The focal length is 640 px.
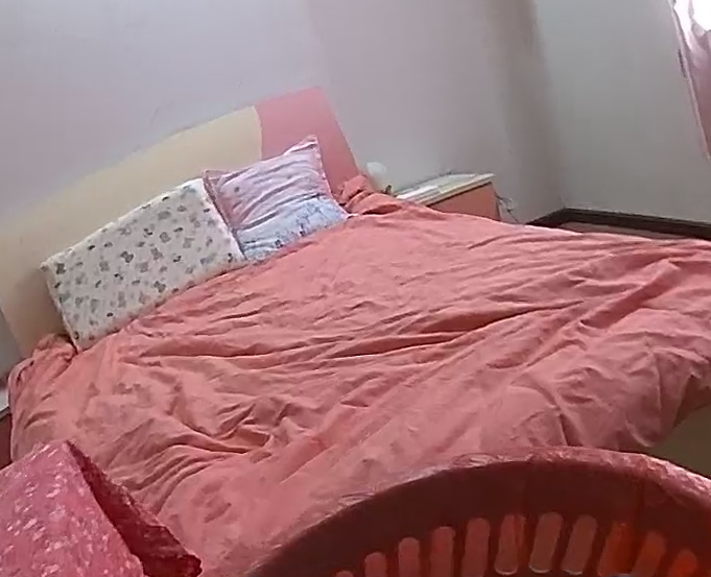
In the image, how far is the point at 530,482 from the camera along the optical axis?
0.29 metres

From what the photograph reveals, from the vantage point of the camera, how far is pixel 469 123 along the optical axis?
297.5 centimetres

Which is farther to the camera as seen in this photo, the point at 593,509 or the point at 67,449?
the point at 67,449

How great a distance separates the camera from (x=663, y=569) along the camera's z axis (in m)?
0.25

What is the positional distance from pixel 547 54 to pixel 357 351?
2321 mm

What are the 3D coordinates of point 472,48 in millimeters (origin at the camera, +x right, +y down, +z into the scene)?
(519, -1180, 2929)

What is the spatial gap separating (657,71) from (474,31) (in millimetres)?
915

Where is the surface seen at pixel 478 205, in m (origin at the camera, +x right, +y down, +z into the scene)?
(0.490, -0.349, 2.584)

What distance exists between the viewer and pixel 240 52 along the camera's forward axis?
250.0cm

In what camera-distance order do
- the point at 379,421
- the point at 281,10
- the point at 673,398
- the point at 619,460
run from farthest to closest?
the point at 281,10 → the point at 379,421 → the point at 673,398 → the point at 619,460

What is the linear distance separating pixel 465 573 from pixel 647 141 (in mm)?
2679

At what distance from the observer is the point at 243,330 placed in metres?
1.58

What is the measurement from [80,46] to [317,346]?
1.77m

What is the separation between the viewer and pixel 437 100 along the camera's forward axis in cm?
289.0

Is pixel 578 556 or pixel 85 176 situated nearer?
pixel 578 556

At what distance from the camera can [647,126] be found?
2538 mm

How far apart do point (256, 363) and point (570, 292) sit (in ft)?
2.10

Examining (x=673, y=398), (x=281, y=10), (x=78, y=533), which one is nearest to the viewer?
(x=78, y=533)

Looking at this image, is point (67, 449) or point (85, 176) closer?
point (67, 449)

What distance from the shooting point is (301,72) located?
2617 millimetres

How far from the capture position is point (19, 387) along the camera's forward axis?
191.9cm

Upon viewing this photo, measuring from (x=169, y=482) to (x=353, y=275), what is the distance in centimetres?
91.0

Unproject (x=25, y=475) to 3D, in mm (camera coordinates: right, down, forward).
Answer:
(-289, 143, 486)
